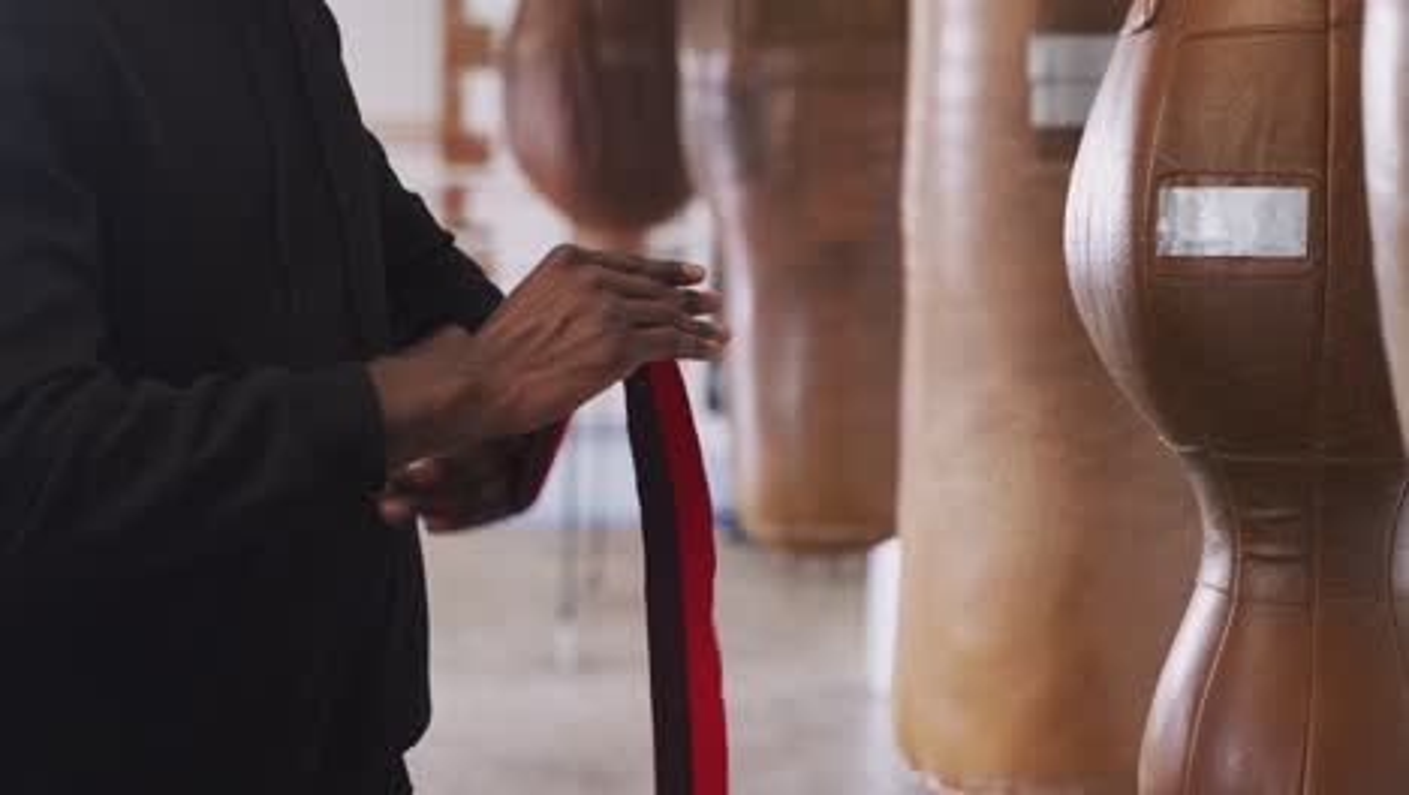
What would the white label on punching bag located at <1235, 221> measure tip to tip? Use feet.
Approx. 0.3 feet.

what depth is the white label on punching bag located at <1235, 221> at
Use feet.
Approx. 5.9 feet.

